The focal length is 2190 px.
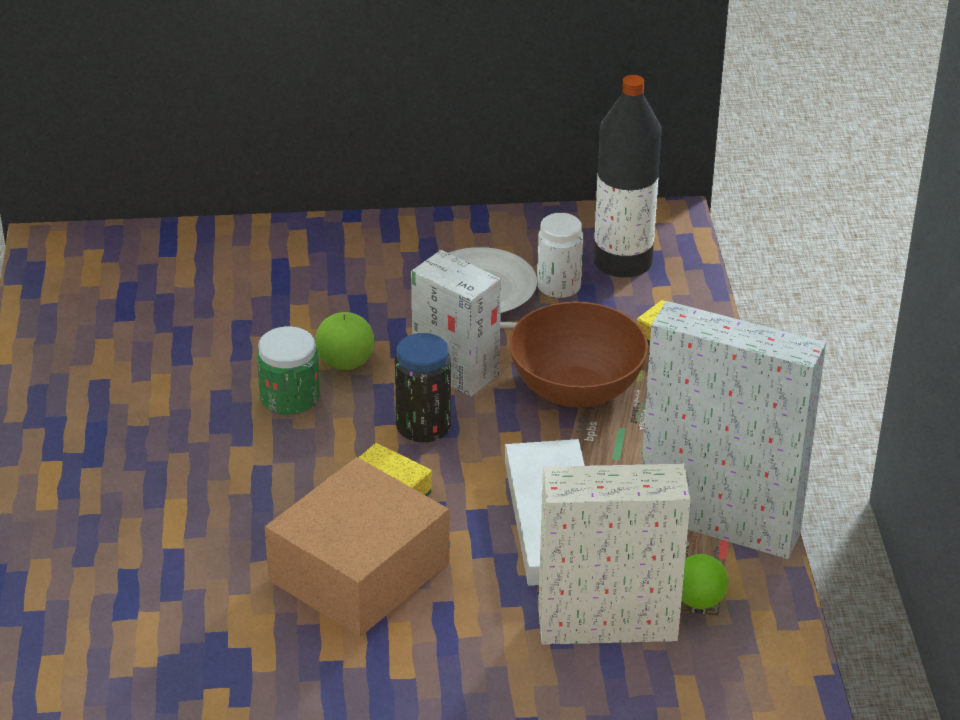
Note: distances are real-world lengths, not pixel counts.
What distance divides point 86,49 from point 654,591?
1.195 m

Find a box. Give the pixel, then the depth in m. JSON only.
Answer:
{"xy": [460, 316], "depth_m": 2.941}

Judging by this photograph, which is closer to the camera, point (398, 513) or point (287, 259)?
point (398, 513)

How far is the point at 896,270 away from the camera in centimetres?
439.8

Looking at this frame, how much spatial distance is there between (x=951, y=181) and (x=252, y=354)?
1072 mm

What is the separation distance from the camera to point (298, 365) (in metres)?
2.930

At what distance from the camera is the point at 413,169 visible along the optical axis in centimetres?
332.7

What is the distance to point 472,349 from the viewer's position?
2964 millimetres

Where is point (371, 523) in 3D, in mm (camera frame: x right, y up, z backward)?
(-133, -200, -2677)

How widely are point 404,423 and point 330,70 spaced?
1.953ft

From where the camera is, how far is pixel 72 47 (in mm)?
3150

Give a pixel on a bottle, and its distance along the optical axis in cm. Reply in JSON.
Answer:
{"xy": [627, 184], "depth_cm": 313.0}

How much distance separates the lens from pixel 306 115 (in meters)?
3.252

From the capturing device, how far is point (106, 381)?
3.035m

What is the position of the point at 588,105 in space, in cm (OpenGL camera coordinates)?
(16.3, 38.1, -328.1)

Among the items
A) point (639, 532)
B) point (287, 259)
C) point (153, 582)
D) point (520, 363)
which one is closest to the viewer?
point (639, 532)

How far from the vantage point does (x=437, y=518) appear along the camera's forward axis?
2686 millimetres

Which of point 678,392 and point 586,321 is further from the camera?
point 586,321

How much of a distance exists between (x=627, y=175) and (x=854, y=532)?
3.224 feet
